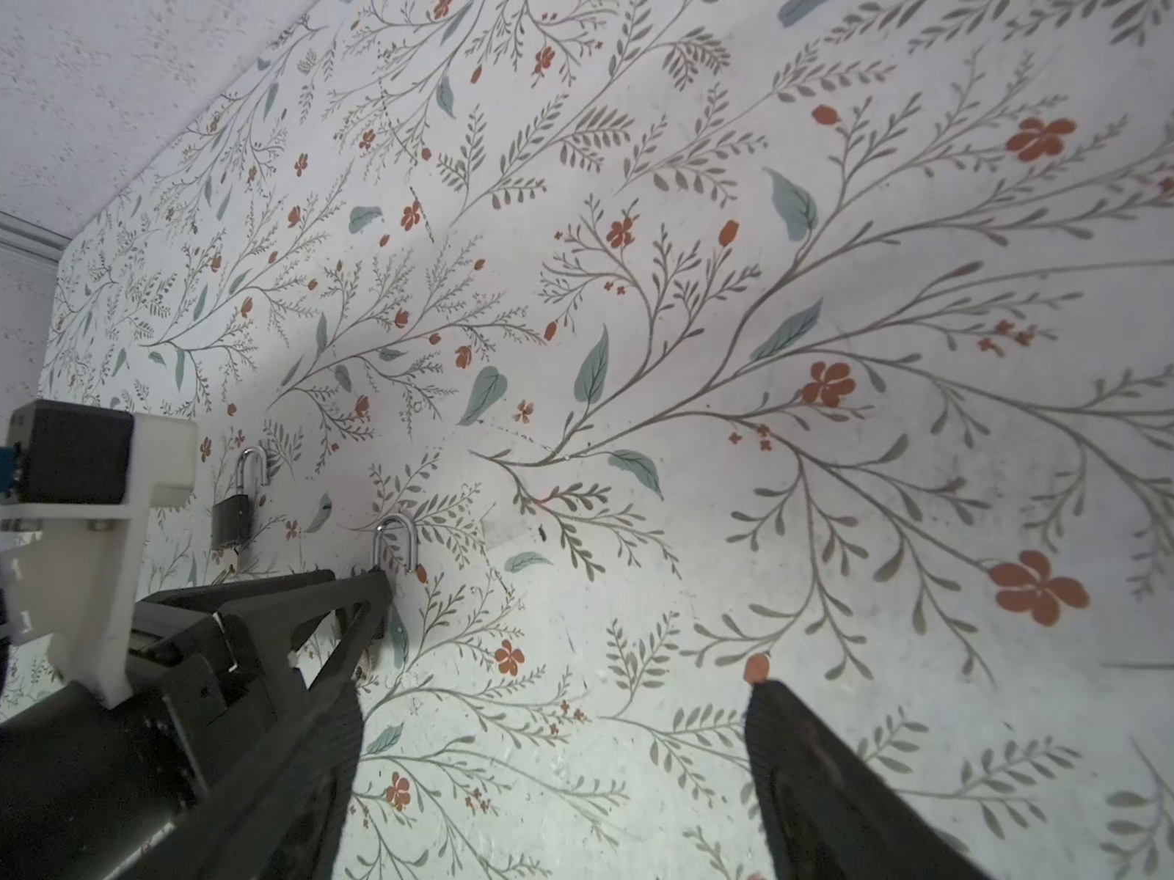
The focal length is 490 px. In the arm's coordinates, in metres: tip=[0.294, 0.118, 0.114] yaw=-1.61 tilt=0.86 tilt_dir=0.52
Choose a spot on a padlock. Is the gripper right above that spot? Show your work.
Padlock: pixel (233, 511)
Where the gripper would land: (697, 635)
Offset right in the picture: about -0.294 m
Offset up in the picture: about 0.054 m
Picture right, in the arm's axes = (cos(yaw), sin(yaw)) = (cos(-1.61), sin(-1.61)) = (-0.039, -0.999)
Picture up, in the arm's axes = (-sin(yaw), cos(yaw)) = (0.999, -0.039)
Move = offset right * picture right + offset up * picture up = -0.294 * (-0.039, -0.999) + 0.054 * (0.999, -0.039) = (0.065, 0.292) m
New position = tip + move = (0.294, 0.118) + (0.065, 0.292) = (0.359, 0.410) m
Distance to move = sqrt(0.065^2 + 0.292^2) = 0.299 m
Lined up (within 0.02 m)? 0.299 >= 0.02, so no
